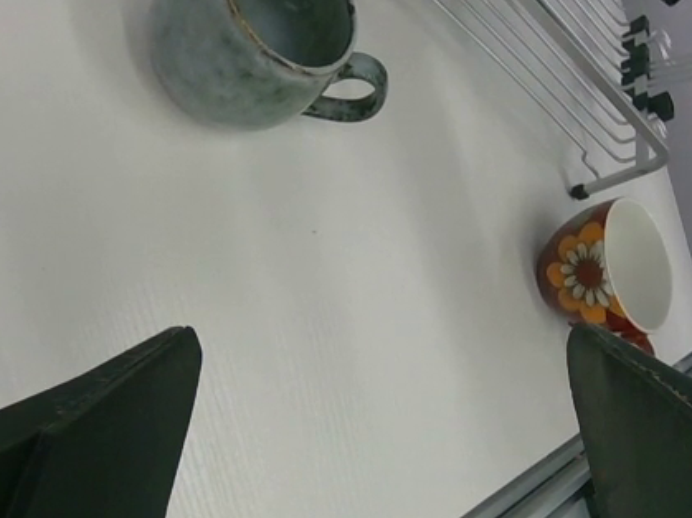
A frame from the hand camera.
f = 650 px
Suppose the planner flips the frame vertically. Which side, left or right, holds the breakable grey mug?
left
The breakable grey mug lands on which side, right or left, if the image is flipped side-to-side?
right
